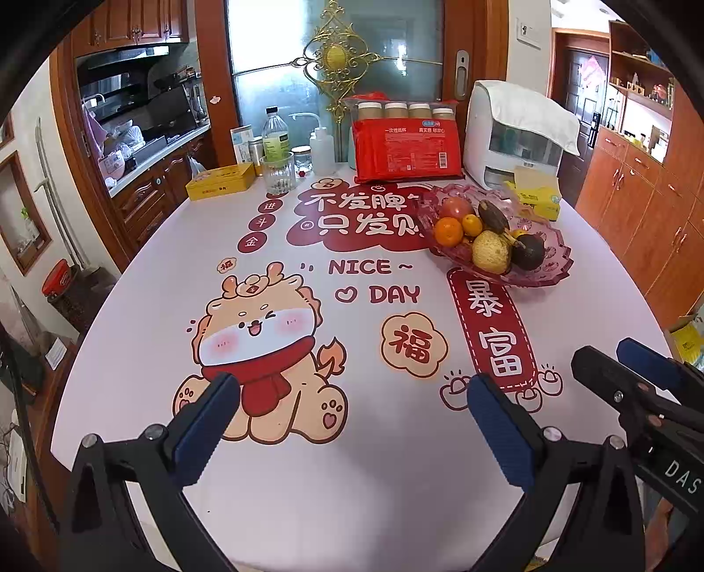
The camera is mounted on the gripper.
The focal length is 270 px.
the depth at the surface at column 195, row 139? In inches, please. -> 60.4 in
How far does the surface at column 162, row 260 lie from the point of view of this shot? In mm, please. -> 448 mm
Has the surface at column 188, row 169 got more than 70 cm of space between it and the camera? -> Yes
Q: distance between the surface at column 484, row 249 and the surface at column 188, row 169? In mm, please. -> 1979 mm
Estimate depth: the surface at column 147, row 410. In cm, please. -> 24.6 cm
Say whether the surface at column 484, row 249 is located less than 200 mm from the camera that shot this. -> No
